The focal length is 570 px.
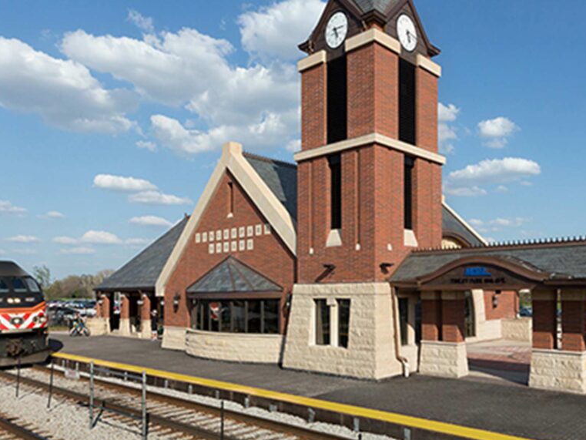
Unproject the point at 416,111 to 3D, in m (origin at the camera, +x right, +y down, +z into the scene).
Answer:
(4.93, -4.34, 22.34)

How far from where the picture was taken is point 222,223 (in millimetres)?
27710

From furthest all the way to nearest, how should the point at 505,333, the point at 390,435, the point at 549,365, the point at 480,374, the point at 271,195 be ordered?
1. the point at 505,333
2. the point at 271,195
3. the point at 480,374
4. the point at 549,365
5. the point at 390,435

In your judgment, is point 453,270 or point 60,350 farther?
point 60,350

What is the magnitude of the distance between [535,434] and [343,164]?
11.9 m

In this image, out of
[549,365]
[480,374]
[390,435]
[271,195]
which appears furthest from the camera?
[271,195]

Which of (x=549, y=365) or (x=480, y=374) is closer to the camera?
(x=549, y=365)

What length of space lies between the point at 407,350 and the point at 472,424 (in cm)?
784

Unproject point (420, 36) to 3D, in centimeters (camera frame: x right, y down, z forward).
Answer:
(523, -754, 2295)

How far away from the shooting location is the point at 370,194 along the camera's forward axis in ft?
65.7

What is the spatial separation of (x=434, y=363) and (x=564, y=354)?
460cm

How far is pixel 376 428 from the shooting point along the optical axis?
1278 cm

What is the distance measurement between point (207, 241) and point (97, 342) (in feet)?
32.8

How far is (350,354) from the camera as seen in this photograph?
1982 cm

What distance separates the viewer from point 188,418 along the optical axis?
14.6 meters

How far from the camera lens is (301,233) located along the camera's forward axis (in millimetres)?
22504

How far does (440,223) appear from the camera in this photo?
74.1ft

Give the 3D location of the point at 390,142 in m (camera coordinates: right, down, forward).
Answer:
(3.54, -2.80, 20.38)

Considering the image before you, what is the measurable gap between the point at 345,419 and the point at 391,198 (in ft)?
30.6

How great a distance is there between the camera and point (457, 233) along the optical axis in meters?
29.6

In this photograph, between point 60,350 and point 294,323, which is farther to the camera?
point 60,350

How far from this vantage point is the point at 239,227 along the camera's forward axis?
2658cm

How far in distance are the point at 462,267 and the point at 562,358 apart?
3996 millimetres
